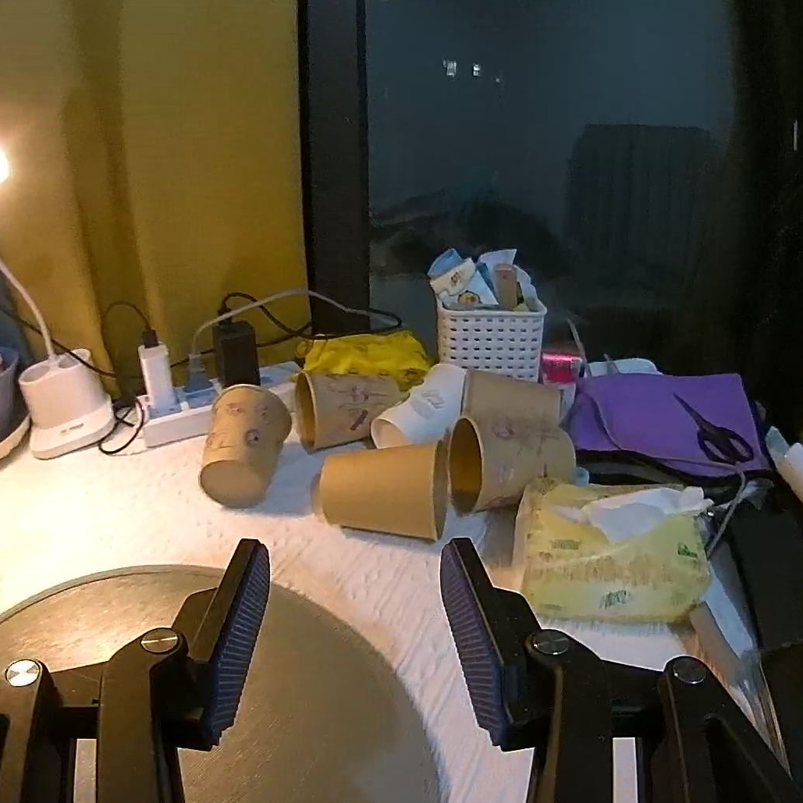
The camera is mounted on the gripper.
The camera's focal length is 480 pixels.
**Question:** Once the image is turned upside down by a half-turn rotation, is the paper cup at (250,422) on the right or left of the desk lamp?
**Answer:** Left.

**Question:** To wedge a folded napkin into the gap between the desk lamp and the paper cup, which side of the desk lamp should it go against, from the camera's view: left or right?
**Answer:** Right.

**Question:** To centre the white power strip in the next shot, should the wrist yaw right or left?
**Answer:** Left.

